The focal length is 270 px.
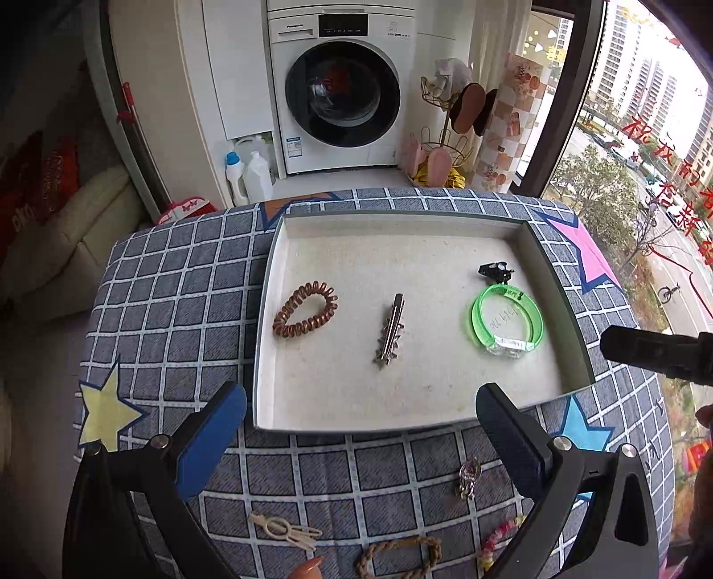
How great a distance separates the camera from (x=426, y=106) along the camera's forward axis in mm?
1037

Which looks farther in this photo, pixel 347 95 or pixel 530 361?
pixel 347 95

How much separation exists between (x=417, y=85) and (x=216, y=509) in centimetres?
144.6

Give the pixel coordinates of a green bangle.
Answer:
(507, 320)

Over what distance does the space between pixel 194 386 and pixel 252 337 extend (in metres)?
0.073

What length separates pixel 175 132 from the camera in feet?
2.164

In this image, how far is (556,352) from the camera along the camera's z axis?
22.6 cm

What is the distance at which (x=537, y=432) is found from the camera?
0.067 metres

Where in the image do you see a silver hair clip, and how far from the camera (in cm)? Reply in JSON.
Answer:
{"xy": [390, 330], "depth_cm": 22.9}

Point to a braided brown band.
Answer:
(398, 557)

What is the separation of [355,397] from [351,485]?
0.232 ft

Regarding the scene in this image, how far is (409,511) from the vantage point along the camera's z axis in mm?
161

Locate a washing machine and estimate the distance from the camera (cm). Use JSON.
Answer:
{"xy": [338, 89], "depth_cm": 85.0}

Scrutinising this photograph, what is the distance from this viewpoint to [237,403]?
0.096 m

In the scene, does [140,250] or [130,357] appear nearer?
[130,357]

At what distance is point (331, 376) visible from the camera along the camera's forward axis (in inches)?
8.50

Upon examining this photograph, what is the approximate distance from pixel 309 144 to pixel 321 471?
1323mm

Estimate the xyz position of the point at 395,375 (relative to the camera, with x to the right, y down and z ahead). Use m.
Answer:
(0.029, 0.057, 0.217)

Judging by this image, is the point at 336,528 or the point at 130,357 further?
the point at 130,357

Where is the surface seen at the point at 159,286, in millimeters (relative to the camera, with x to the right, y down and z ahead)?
(-237, -22, 263)

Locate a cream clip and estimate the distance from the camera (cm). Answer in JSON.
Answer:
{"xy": [286, 529], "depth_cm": 14.8}

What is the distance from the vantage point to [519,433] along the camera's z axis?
0.070 m

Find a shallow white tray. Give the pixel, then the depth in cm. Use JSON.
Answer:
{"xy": [264, 356], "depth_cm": 20.4}
